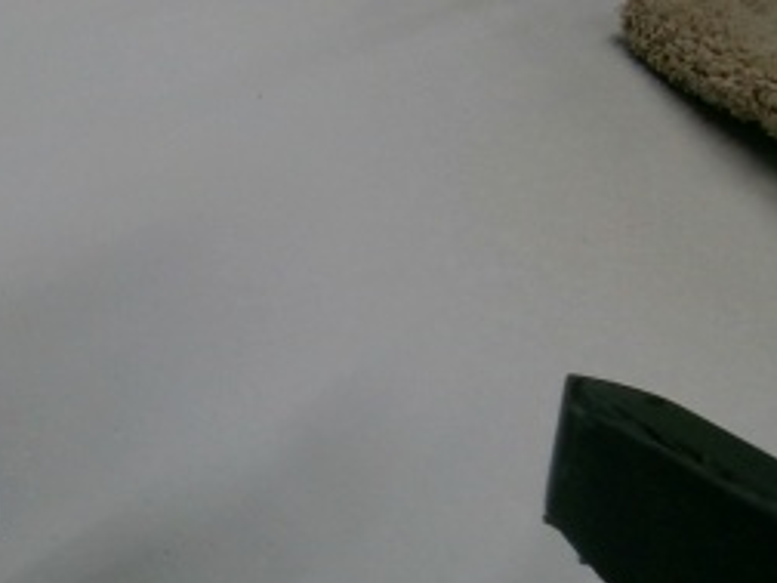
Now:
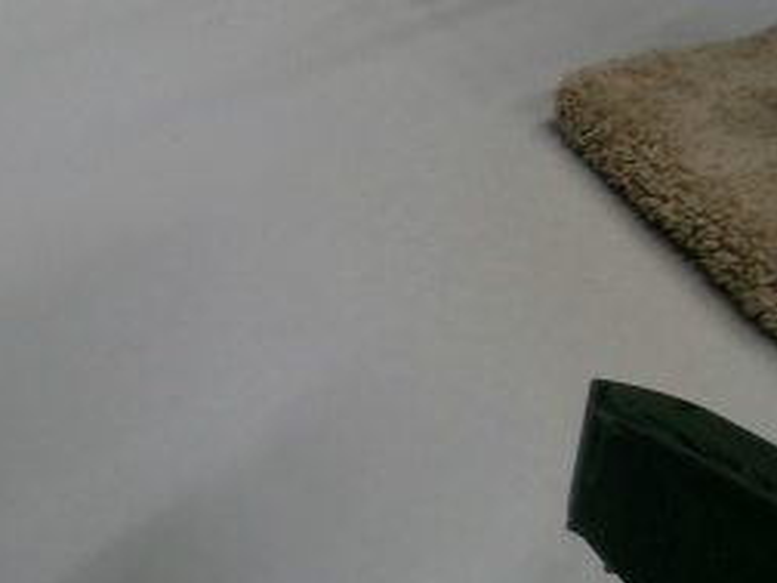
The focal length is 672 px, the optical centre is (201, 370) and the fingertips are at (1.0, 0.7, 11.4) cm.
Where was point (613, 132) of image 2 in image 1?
[676, 30]
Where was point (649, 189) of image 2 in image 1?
[710, 70]
